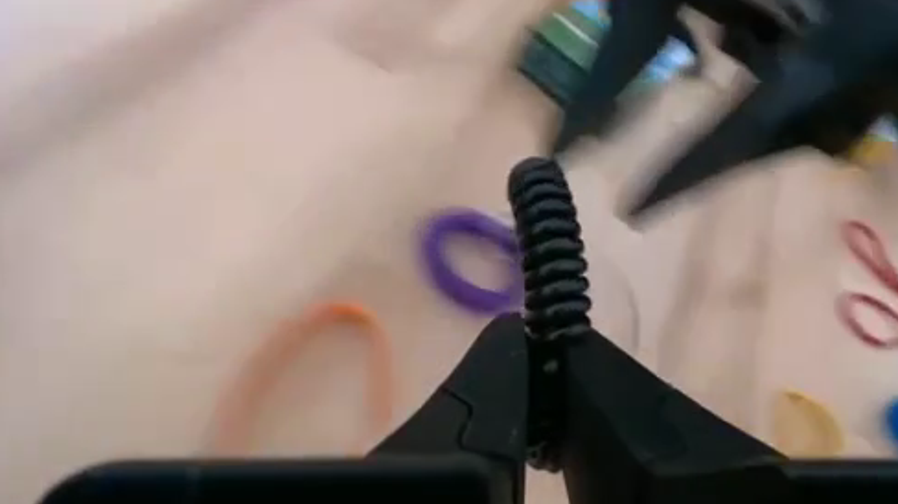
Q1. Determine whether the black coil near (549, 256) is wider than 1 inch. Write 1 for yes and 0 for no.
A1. 0

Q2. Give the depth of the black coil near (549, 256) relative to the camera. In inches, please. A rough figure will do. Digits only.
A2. 4

